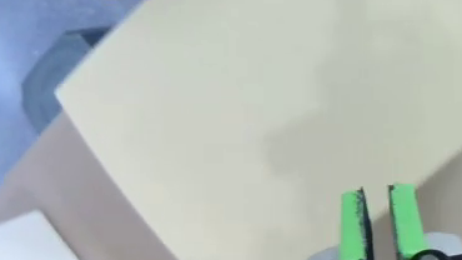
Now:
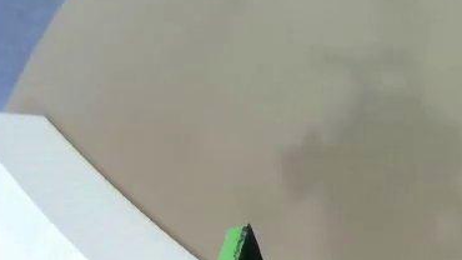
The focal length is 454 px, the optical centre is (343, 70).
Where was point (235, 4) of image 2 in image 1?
hidden
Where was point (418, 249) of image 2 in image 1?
out of view
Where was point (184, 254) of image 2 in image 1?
out of view
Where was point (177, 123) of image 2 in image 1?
out of view
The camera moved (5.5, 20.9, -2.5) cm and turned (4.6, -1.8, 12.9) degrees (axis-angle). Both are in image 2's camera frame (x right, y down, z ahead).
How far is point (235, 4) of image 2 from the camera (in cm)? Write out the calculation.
Match in image 1: hidden, so can't triangulate
Depth ≈ 42.8 cm
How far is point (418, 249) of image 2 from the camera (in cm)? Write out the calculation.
Match in image 1: out of view, so can't triangulate
Depth ≈ 40.8 cm
